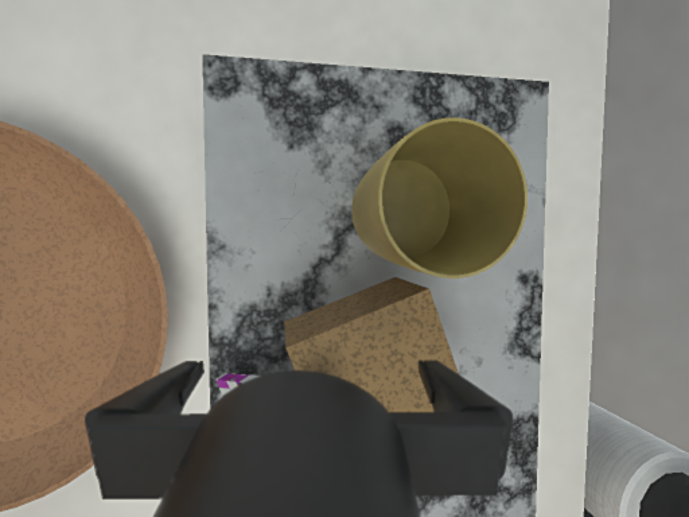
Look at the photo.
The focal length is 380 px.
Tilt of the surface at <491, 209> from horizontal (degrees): 89
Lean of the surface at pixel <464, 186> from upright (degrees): 3
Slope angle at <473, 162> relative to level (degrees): 88
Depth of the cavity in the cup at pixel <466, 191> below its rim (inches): 3.1
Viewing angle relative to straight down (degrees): 11
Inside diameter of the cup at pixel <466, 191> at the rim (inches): 2.9
